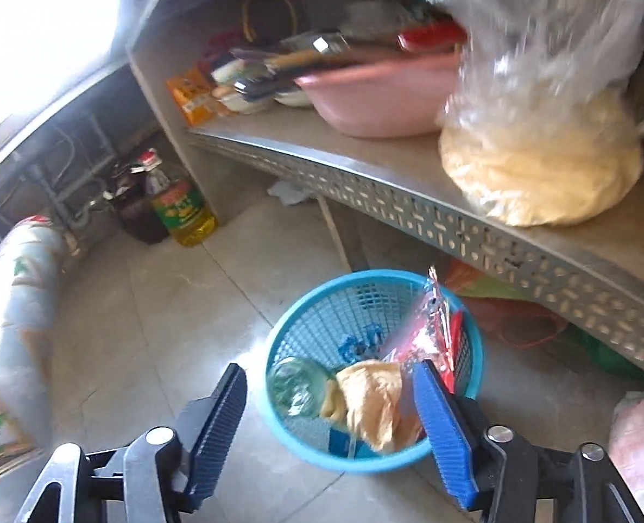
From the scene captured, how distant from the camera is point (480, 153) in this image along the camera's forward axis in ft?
0.733

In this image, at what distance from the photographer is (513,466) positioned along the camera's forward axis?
53 millimetres

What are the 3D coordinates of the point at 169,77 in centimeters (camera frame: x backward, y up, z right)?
(-77.7, 52.8, -43.2)

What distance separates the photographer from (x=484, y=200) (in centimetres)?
22.9

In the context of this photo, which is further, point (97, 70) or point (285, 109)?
point (97, 70)

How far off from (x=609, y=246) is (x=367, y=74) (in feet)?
0.833

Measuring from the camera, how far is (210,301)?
0.828 m

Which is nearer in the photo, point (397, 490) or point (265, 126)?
point (397, 490)

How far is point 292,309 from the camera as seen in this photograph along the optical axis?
424 mm

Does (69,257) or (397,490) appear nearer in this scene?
(397,490)

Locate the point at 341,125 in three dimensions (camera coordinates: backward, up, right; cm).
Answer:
(-38.5, 16.6, 2.2)

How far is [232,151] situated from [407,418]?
0.558 m

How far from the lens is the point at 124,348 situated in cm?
80.8

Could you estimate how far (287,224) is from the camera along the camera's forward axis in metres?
0.969

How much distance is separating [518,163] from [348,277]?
0.897 feet

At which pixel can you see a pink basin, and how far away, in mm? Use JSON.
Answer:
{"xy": [377, 94], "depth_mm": 301}

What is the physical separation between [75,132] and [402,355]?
1.433 metres

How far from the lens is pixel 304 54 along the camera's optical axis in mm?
365
